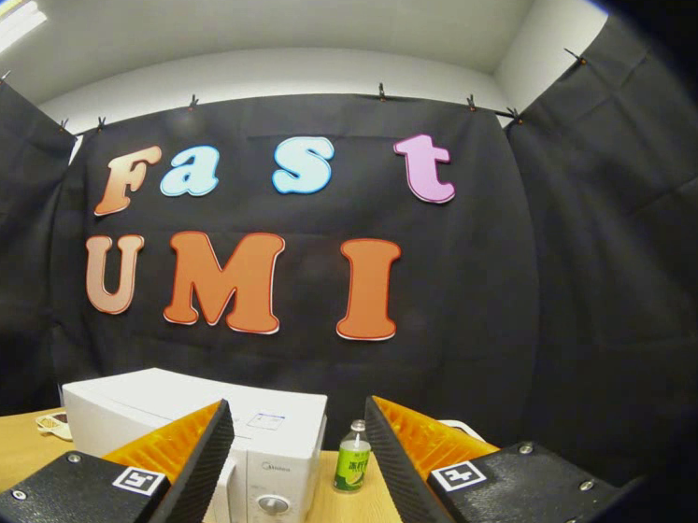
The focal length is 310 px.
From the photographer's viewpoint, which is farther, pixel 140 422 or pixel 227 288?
pixel 227 288

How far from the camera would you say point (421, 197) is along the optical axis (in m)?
0.853

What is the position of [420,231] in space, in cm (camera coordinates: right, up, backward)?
(20.5, 9.8, -83.0)

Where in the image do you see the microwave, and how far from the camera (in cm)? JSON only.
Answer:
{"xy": [270, 449], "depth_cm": 28.0}

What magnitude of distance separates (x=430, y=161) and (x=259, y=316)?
748mm

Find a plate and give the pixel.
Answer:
(53, 424)

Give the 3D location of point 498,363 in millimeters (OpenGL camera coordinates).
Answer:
(452, -326, -746)

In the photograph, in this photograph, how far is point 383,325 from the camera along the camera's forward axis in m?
0.764

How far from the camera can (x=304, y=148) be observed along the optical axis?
0.883 m

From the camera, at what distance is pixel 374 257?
0.801m

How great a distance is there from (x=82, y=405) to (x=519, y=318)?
1065 millimetres

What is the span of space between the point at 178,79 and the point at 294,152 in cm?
141.8

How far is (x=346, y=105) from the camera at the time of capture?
0.961 metres

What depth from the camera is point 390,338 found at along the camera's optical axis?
0.759 metres

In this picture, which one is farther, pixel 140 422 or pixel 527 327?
pixel 527 327

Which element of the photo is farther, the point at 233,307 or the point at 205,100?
the point at 205,100

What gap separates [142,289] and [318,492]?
2.655 ft

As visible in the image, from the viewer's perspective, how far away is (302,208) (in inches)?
32.38

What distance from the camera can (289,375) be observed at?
2.388 ft

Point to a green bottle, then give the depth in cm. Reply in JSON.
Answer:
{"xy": [353, 459], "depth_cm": 43.6}
